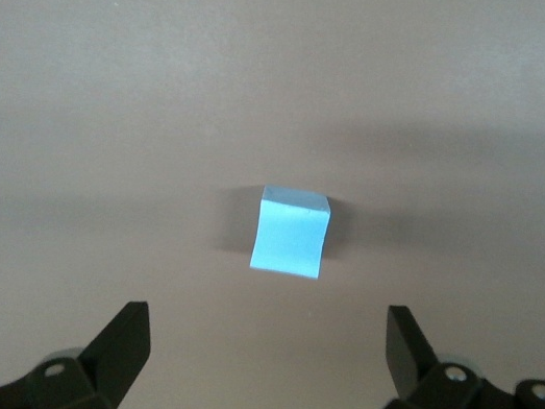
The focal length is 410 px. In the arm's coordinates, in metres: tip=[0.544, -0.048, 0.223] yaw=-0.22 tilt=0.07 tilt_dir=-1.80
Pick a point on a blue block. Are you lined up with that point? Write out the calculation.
Blue block: at (294, 217)
Where the gripper would land: (281, 219)
Offset right in the image ≈ 0.010 m
Offset up in the image ≈ 0.001 m
Image right, in the arm's axes = (cos(yaw), sin(yaw)) = (cos(-0.22), sin(-0.22)) = (0.976, -0.218)
Image up, in the arm's axes = (-sin(yaw), cos(yaw)) = (0.218, 0.976)
Move = offset right × image right + offset up × image up = 0.010 × (0.976, -0.218) + 0.001 × (0.218, 0.976) = (0.010, -0.001) m
New position = tip + move = (0.544, -0.048) + (0.010, -0.001) = (0.554, -0.049) m
Length of the move = √(0.010² + (-0.001)²) = 0.010 m
Lined up (within 0.02 m)? 0.010 < 0.02, so yes
